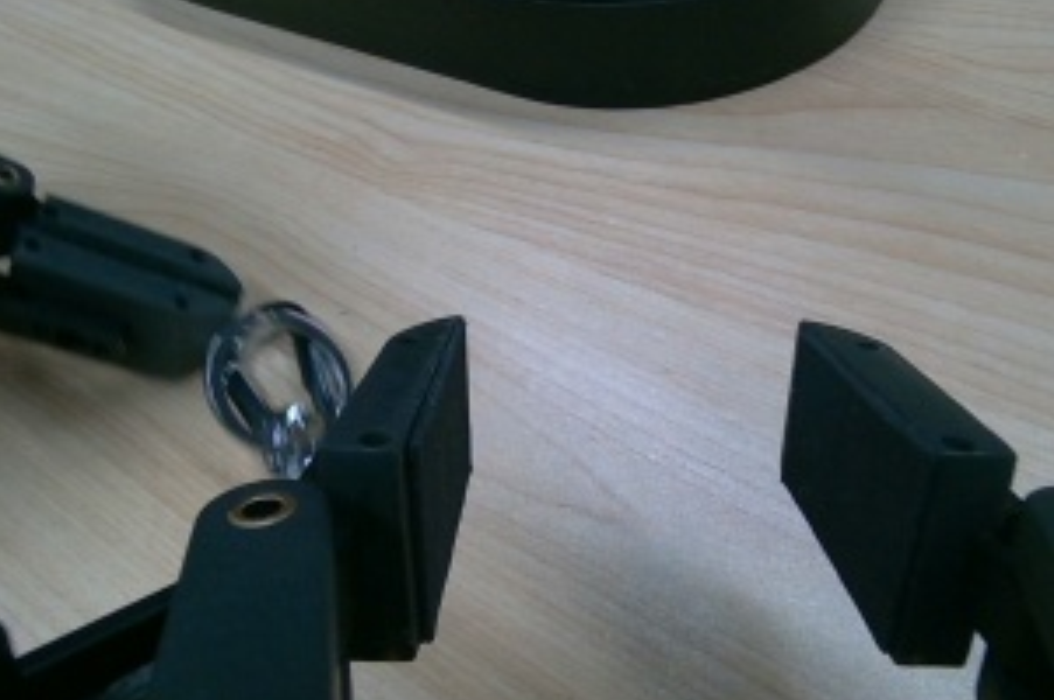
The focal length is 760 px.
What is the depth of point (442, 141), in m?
0.208
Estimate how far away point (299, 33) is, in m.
0.250
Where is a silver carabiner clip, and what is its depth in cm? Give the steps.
Position in the image: (285, 428)
Edges: (231, 430), (327, 333)
Span in pixels = sqrt((327 - 231)**2 + (430 - 333)**2) = 136 px
Actual span ~ 2.7 cm
Depth = focal length * actual span / span in pixels = 760 * 2.7 / 136 = 15.1 cm
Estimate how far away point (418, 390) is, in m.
0.082
